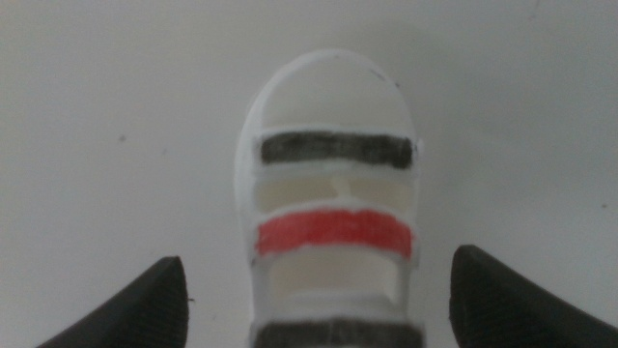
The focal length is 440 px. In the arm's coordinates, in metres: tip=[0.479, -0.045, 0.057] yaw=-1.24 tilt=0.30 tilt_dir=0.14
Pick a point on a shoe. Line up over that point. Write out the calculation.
Shoe: pixel (332, 232)
Where the gripper would land: (327, 281)
Gap right in the picture ~ 0.000 m
Gap up in the picture ~ 0.017 m
Picture right, in the arm's axes = (cos(yaw), sin(yaw)) = (cos(-1.24), sin(-1.24)) = (0.325, -0.946)
Picture up, in the arm's axes = (-sin(yaw), cos(yaw)) = (0.946, 0.325)
Move = gap right * picture right + gap up * picture up = 0.000 * (0.325, -0.946) + 0.017 * (0.946, 0.325) = (0.016, 0.006) m
New position = tip + move = (0.479, -0.045) + (0.016, 0.006) = (0.495, -0.039) m
Length of the move = sqrt(0.016**2 + 0.006**2) = 0.017 m
Lined up before the move (within 0.02 m)? 0.017 < 0.02, so yes
